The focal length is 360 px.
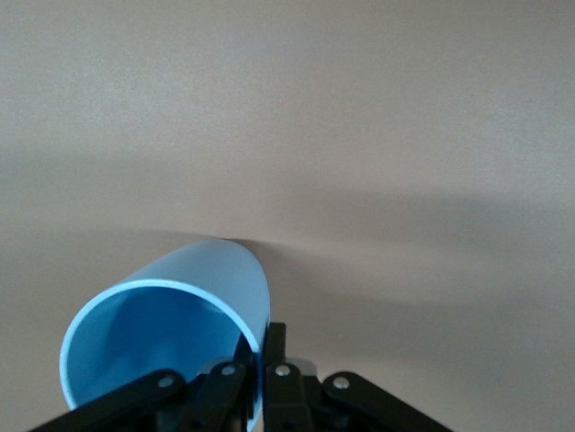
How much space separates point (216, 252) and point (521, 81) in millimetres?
195

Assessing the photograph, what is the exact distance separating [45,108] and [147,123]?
0.215 ft

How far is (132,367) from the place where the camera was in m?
0.164

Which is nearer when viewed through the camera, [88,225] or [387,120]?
[387,120]

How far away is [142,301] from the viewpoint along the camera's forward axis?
0.181 metres

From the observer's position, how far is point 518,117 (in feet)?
0.668

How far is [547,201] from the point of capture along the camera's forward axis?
8.30 inches

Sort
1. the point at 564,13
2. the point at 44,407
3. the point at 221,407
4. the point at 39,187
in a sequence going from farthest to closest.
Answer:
the point at 44,407 → the point at 39,187 → the point at 564,13 → the point at 221,407

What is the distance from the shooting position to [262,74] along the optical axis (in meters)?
0.208

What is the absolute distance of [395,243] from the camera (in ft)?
0.724

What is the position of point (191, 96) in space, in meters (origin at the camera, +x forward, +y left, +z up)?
(0.213, 0.058, 0.072)

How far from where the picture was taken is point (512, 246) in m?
0.217

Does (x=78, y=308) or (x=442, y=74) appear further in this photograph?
(x=78, y=308)

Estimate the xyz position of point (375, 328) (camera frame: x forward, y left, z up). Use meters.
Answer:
(0.231, -0.057, -0.073)

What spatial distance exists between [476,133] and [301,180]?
10.6 cm

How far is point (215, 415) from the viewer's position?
8.9cm

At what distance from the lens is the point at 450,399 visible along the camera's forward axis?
23.7 cm

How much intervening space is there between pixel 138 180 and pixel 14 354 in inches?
6.24

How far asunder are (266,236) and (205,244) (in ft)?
0.137

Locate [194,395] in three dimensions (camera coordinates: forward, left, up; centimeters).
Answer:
(11.2, 3.0, -5.7)

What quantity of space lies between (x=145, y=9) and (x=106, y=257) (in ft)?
0.509

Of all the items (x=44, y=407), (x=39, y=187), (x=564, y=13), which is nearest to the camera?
(x=564, y=13)
